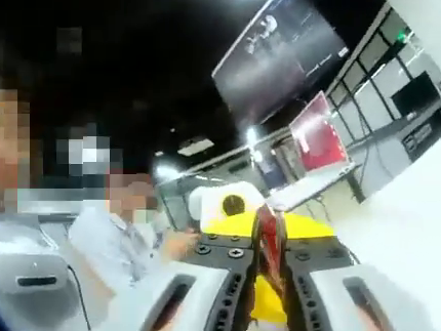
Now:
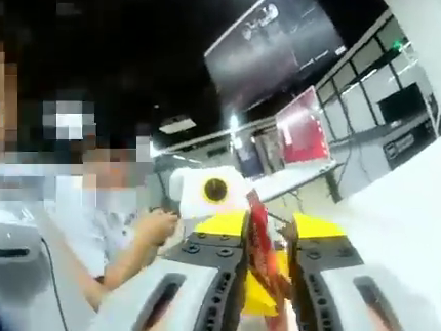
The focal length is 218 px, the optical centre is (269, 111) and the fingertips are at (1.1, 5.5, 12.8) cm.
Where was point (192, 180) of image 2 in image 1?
[210, 198]
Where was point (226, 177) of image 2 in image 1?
[242, 193]
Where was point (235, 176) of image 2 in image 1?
[251, 191]
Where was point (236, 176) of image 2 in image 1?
[252, 191]
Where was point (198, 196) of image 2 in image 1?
[216, 212]
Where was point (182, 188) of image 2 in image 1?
[200, 206]
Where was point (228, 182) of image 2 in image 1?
[245, 198]
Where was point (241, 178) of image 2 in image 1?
[257, 192]
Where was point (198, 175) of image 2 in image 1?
[215, 193]
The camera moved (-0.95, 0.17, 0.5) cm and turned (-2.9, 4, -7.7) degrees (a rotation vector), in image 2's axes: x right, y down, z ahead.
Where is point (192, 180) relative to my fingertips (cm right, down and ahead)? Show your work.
In image 1: (210, 198)
Lens distortion: too large to triangulate
Estimated depth: about 19.8 cm
Right of the camera: about -7.6 cm
Down from the camera: about 6.8 cm
Offset = (right, down, depth) - fingertips = (-7.6, 6.8, 19.8) - (1.1, 5.5, 12.8) = (-8.7, 1.3, 7.0) cm
If I closed now, would that point be between the fingertips? no
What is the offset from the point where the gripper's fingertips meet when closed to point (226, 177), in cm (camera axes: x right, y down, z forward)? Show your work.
In image 1: (242, 193)
Lens distortion: small
With the camera's turn undone = (242, 193) rotated by (2.9, -4, 7.7) degrees = (217, 176)
Parallax in x = 217 - 226 = -9 px, too small to triangulate
Estimated depth: about 20.7 cm
Right of the camera: about -4.3 cm
Down from the camera: about 6.6 cm
Offset = (right, down, depth) - fingertips = (-4.3, 6.6, 20.7) - (1.1, 5.5, 12.8) = (-5.4, 1.1, 7.9) cm
If I closed now, would that point be between the fingertips? no
